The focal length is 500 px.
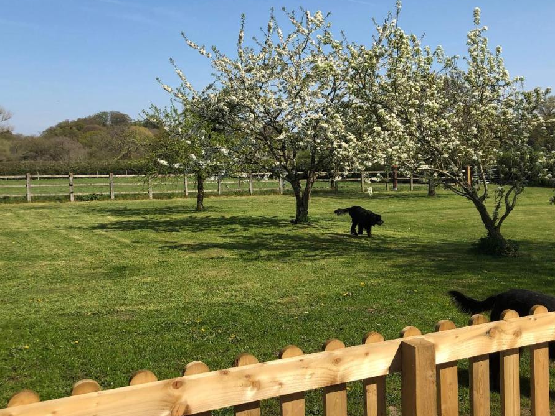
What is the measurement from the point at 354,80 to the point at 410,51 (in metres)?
1.69

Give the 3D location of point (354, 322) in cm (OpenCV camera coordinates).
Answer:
(95, 141, 631)

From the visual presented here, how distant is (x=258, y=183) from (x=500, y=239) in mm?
28542

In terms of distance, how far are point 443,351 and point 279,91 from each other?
51.5ft

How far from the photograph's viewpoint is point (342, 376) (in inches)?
82.6

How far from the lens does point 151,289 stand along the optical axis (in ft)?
27.5

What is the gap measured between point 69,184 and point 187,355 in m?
26.0

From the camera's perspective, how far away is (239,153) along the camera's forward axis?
57.7ft

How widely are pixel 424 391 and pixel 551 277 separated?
7593 mm

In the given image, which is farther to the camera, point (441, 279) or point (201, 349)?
point (441, 279)

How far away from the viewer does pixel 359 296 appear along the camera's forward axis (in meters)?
7.67

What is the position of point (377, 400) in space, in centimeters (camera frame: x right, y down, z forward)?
(44, 85, 227)

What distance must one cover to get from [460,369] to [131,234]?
12350mm

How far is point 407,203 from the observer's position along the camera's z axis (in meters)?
25.9

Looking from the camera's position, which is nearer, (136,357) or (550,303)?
(550,303)

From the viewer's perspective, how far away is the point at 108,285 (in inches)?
343

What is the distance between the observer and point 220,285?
863 centimetres

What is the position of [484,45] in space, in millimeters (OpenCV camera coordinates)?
(4636, -3659, 11050)

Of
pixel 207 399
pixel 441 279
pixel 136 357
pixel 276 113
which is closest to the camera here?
pixel 207 399

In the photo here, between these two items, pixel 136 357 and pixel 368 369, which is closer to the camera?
pixel 368 369

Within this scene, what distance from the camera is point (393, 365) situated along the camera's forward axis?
2248 mm

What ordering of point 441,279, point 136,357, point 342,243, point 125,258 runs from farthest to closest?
point 342,243 → point 125,258 → point 441,279 → point 136,357

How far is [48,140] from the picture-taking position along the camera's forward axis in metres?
60.5
